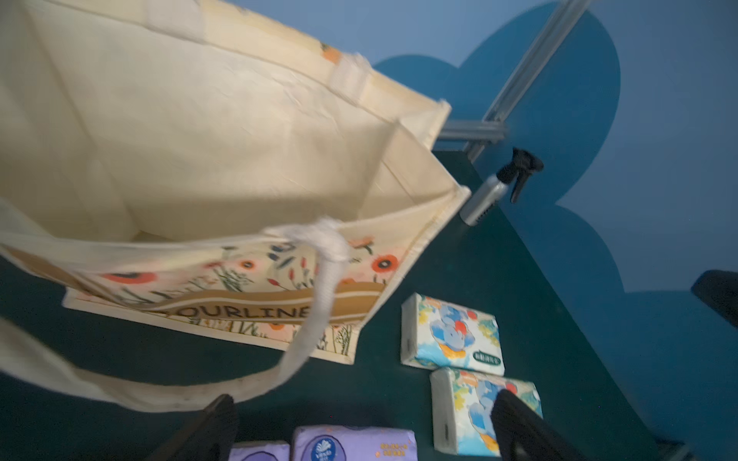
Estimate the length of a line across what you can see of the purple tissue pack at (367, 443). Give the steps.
True span ≈ 13.4 cm
Edge pixels: (292, 443), (416, 443)
Apparent span = 416 - 292 = 124 px
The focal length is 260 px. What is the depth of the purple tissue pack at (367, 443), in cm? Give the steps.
Distance = focal length · true span / apparent span = 260 · 13.4 / 124 = 28.1 cm
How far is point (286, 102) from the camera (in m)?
0.250
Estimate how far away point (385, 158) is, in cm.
23.4
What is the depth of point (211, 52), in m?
0.215
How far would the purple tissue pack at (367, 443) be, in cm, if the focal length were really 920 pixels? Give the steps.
Distance = focal length · true span / apparent span = 920 · 13.4 / 124 = 99.4 cm
